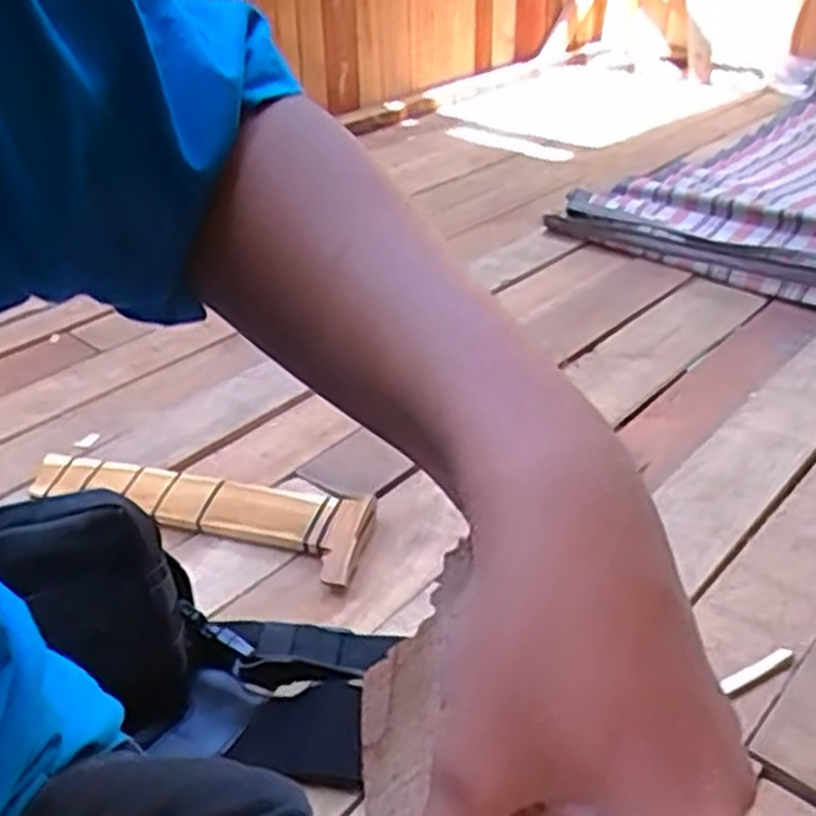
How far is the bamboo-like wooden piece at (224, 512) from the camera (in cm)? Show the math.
Opposite edges: (29, 494), (367, 542)
Actual size ≈ 30.8 cm
Apparent size = sqrt((367 - 29)^2 + (542 - 494)^2) = 341 px
Focal length ≈ 870 px
Depth = focal length * actual size / apparent size = 870 * 30.8 / 341 = 78.6 cm
